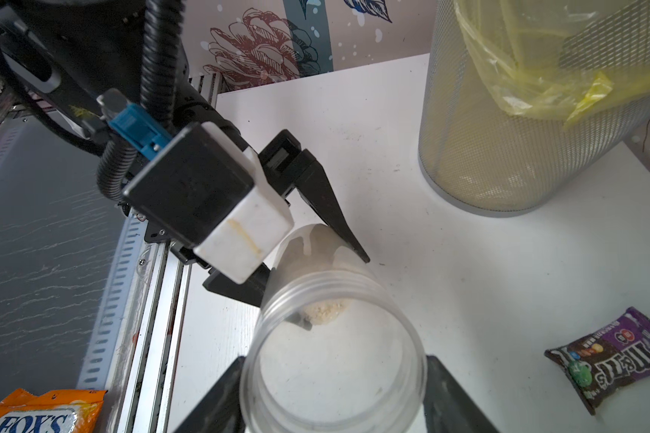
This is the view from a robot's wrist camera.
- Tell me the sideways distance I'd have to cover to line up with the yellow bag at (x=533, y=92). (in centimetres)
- right by 15.2 centimetres
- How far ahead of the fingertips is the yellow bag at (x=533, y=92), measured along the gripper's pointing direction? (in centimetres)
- 15.8 centimetres
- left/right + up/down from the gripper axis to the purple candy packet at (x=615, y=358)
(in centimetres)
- right by 28.7 centimetres, down by 14.6 centimetres
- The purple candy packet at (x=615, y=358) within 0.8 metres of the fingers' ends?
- yes
